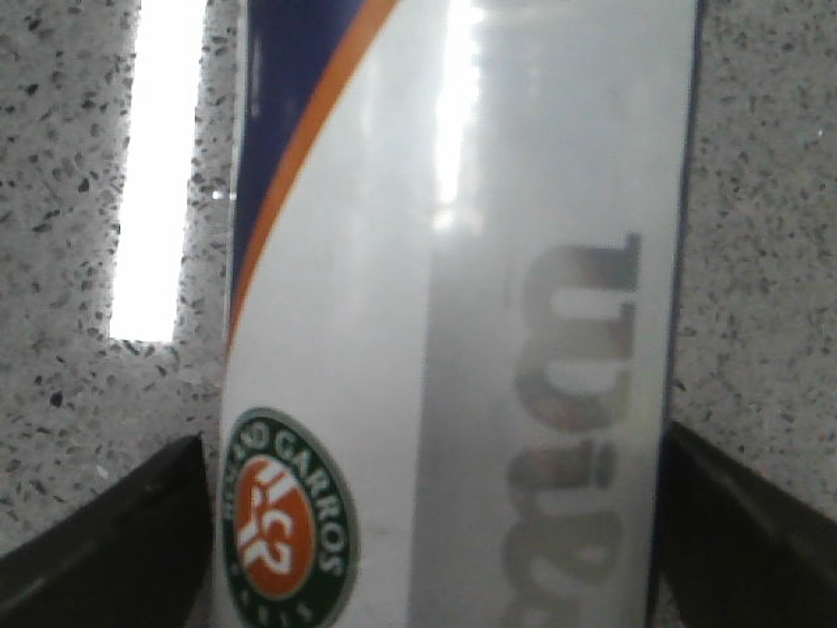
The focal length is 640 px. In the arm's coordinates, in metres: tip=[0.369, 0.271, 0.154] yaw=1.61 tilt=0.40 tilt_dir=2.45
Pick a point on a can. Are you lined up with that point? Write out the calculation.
Can: pixel (454, 242)
Where the gripper would land: (430, 475)
Error right in the image: about -0.008 m (measured parallel to the ground, though from here the point appears right of the landing spot)
Error up in the image: about 0.041 m
Image right, in the arm's axes = (cos(yaw), sin(yaw)) = (cos(1.61), sin(1.61)) = (-0.039, 0.999)
Image up, in the arm's axes = (-sin(yaw), cos(yaw)) = (-0.999, -0.039)
Move = error right * image right + error up * image up = -0.008 * (-0.039, 0.999) + 0.041 * (-0.999, -0.039) = (-0.041, -0.010) m
Target = tip + move = (0.369, 0.271) + (-0.041, -0.010) = (0.328, 0.261) m
Length of the move = sqrt((-0.041)^2 + (-0.010)^2) = 0.042 m
Lined up (within 0.02 m)? 0.042 >= 0.02, so no
